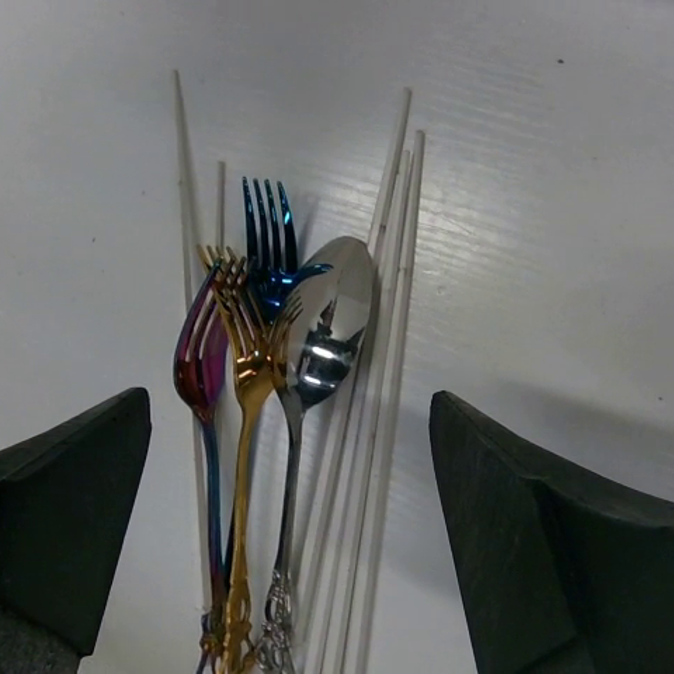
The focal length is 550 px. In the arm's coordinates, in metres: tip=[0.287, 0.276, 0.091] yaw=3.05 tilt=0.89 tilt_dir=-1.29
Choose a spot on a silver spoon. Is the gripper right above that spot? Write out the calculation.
Silver spoon: pixel (316, 354)
Spot straight below the gripper: (373, 371)
Error right in the picture ≈ -0.021 m
Error up in the picture ≈ 0.006 m
Picture right, in the arm's axes = (cos(yaw), sin(yaw)) = (cos(3.05), sin(3.05)) = (-0.996, 0.091)
Picture up, in the arm's axes = (-sin(yaw), cos(yaw)) = (-0.091, -0.996)
Move = error right × picture right + error up × picture up = -0.021 × (-0.996, 0.091) + 0.006 × (-0.091, -0.996) = (0.020, -0.008) m
Target = tip + move = (0.287, 0.276) + (0.020, -0.008) = (0.307, 0.268) m
Distance to move = √(0.020² + (-0.008)²) = 0.022 m
Lined up (within 0.02 m)? 0.022 ≥ 0.02, so no
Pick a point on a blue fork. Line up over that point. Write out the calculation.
Blue fork: pixel (275, 273)
Spot straight below the gripper: (373, 371)
Error right in the picture ≈ -0.040 m
Error up in the picture ≈ 0.039 m
Picture right, in the arm's axes = (cos(yaw), sin(yaw)) = (cos(3.05), sin(3.05)) = (-0.996, 0.091)
Picture up, in the arm's axes = (-sin(yaw), cos(yaw)) = (-0.091, -0.996)
Move = error right × picture right + error up × picture up = -0.040 × (-0.996, 0.091) + 0.039 × (-0.091, -0.996) = (0.036, -0.042) m
Target = tip + move = (0.287, 0.276) + (0.036, -0.042) = (0.323, 0.234) m
Distance to move = √(0.036² + (-0.042)²) = 0.055 m
Lined up already (within 0.02 m)? 0.055 ≥ 0.02, so no
